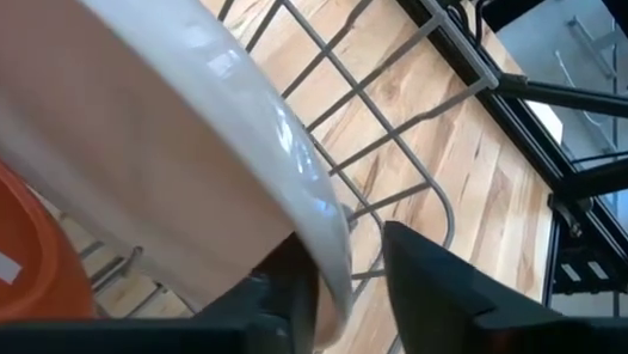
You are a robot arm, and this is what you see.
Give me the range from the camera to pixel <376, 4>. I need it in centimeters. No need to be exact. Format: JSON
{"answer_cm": 49}
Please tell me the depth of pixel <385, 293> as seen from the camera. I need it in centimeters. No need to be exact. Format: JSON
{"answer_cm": 35}
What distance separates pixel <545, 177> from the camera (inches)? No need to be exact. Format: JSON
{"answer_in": 24}
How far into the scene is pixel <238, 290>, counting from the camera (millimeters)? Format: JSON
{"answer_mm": 66}
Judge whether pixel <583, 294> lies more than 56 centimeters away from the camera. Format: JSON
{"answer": true}
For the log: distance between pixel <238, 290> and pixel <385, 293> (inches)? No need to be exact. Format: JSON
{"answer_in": 12}
